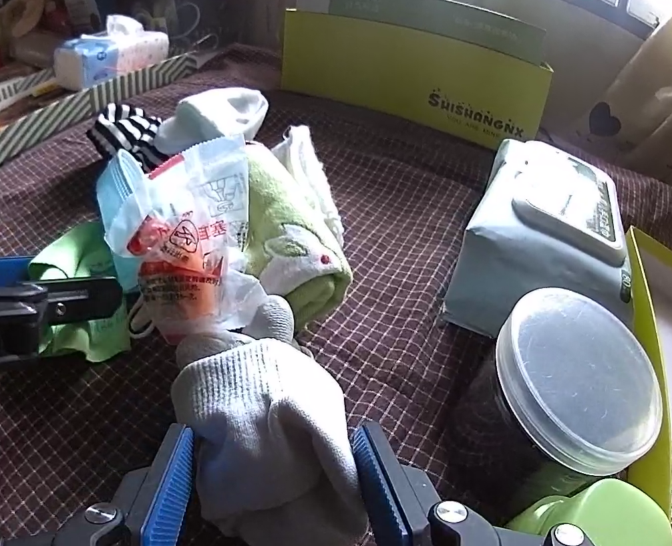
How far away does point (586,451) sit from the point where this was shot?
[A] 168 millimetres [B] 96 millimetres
[B]
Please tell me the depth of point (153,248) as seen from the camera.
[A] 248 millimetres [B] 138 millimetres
[B]
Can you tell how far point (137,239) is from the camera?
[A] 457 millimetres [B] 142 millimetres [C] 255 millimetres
[B]
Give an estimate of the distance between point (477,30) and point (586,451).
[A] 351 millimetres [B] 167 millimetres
[A]
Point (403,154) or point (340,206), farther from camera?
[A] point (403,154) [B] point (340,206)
[A]
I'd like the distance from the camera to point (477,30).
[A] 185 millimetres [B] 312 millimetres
[B]
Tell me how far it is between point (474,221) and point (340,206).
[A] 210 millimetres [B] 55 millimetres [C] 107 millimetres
[C]
